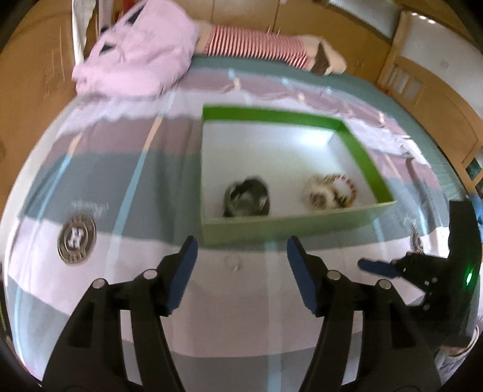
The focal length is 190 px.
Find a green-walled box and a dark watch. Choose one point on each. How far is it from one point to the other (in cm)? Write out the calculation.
Green-walled box: pixel (364, 159), depth ≈ 27.6 cm
Dark watch: pixel (246, 197), depth ≈ 24.8 cm
Offset in the image plane ≈ 22.2 cm
Depth offset = 27.6 − 24.8 = 2.8 cm
Distance = √(offset in the image plane² + depth offset²) = √(22.2² + 2.8²) = 22.4 cm
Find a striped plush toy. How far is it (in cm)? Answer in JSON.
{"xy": [259, 48], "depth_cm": 72.8}
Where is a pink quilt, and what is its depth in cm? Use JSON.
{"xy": [135, 57], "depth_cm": 37.1}
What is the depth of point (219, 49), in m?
0.70
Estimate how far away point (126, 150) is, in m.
0.29
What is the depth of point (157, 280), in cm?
7.1
